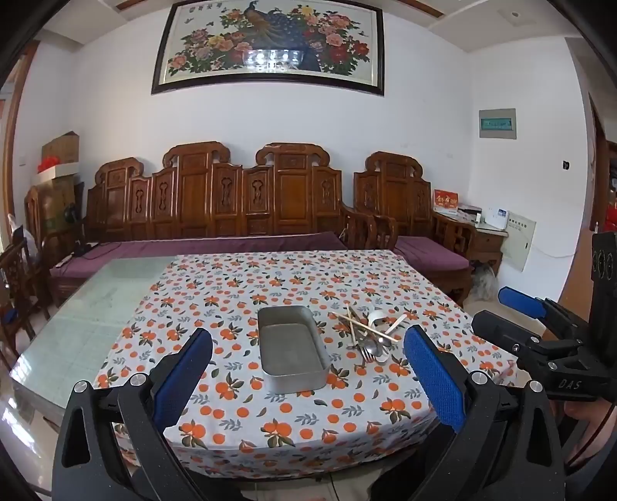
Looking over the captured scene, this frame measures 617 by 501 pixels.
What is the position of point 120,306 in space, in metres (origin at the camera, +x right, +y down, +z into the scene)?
(-0.574, 0.137, 0.547)

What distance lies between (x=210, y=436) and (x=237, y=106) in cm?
180.1

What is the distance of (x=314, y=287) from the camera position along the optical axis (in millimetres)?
746

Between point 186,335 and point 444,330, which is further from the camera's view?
point 444,330

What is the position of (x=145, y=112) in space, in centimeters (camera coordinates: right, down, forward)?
(-125.4, -115.4, 122.3)

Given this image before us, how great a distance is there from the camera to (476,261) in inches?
59.92

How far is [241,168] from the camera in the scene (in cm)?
151.1

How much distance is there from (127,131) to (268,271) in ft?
5.617

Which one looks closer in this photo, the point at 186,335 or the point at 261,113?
the point at 186,335

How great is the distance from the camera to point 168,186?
56.33 inches

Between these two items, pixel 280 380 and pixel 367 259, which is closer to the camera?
pixel 280 380

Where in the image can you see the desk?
[96,304]

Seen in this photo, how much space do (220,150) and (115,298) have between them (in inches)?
48.91

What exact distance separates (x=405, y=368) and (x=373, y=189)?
1.510 metres

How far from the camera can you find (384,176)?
1.675 m

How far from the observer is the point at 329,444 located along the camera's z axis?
0.299 meters

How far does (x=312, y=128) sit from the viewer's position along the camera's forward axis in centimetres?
152.6

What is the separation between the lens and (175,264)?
836mm
